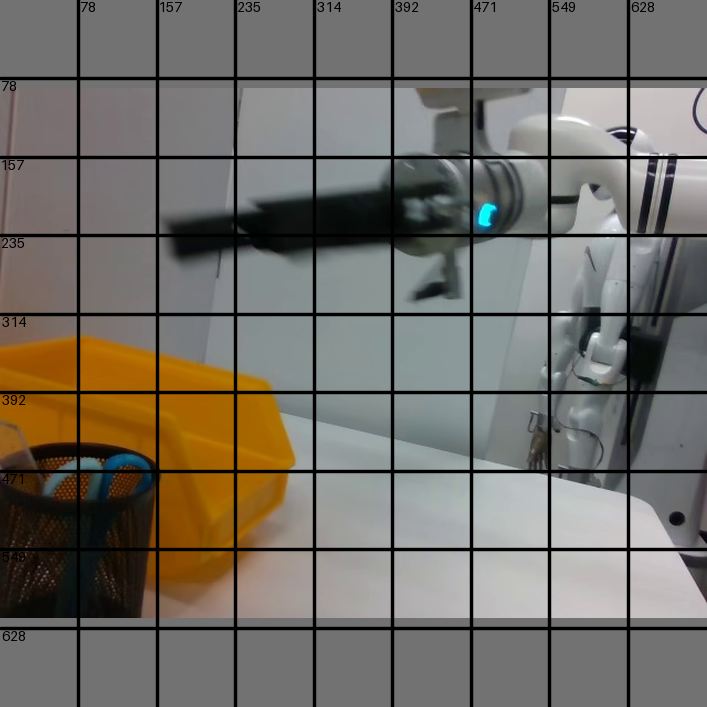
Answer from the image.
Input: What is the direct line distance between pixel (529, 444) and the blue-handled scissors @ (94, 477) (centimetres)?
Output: 250.7
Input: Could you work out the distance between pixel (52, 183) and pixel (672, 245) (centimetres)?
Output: 185.0
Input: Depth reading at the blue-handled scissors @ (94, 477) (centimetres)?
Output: 33.6
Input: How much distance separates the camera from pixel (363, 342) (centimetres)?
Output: 90.2
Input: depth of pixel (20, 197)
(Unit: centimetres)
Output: 53.5
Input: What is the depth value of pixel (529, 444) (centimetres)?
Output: 267.6
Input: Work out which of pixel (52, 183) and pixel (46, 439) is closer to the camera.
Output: pixel (46, 439)
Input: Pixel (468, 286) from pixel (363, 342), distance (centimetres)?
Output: 15.6
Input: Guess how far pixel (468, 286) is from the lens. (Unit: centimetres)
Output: 85.9
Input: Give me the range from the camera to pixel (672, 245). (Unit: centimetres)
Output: 197.2
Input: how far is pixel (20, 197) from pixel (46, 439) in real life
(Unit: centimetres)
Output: 20.3
